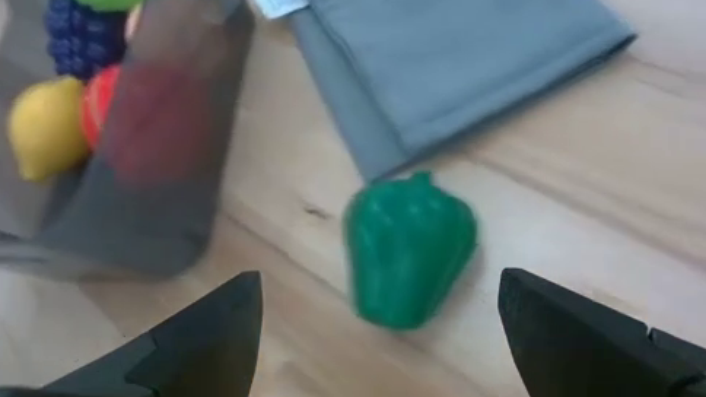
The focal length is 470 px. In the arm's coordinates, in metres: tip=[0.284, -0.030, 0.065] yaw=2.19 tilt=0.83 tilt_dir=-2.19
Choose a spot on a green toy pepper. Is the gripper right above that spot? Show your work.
Green toy pepper: pixel (412, 250)
Spot straight below the gripper: (426, 326)
Gap right in the image ≈ 0.000 m
Gap up in the image ≈ 0.022 m
Image right, in the arm's axes = (cos(yaw), sin(yaw)) = (cos(2.19), sin(2.19)) = (-0.580, 0.814)
Image up, in the arm's axes = (-sin(yaw), cos(yaw)) = (-0.814, -0.580)
Move = gap right × image right + gap up × image up = 0.000 × (-0.580, 0.814) + 0.022 × (-0.814, -0.580) = (-0.018, -0.013) m
New position = tip + move = (0.284, -0.030) + (-0.018, -0.013) = (0.266, -0.043) m
Length of the move = √((-0.018)² + (-0.013)²) = 0.022 m
Lined up (within 0.02 m)? 0.022 ≥ 0.02, so no
